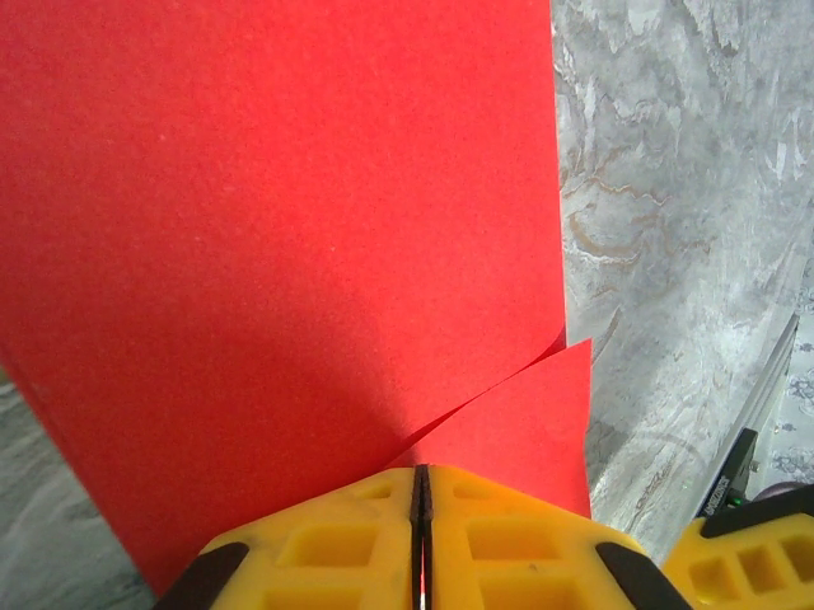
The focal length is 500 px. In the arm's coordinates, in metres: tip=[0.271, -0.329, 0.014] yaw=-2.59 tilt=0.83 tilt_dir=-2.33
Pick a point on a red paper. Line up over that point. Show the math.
Red paper: pixel (281, 210)
Where the gripper would land: (403, 483)
Error right in the picture ≈ -0.023 m
Error up in the picture ≈ 0.053 m
Picture right, in the arm's axes = (cos(yaw), sin(yaw)) = (cos(-2.59), sin(-2.59)) = (-0.852, -0.524)
Picture up, in the arm's axes = (-sin(yaw), cos(yaw)) = (0.524, -0.852)
Move = error right × picture right + error up × picture up = -0.023 × (-0.852, -0.524) + 0.053 × (0.524, -0.852) = (0.047, -0.033) m
New position = tip + move = (0.271, -0.329) + (0.047, -0.033) = (0.318, -0.362) m
Length of the move = √(0.047² + (-0.033)²) = 0.057 m
Lined up before the move (within 0.02 m)? 0.057 ≥ 0.02, so no
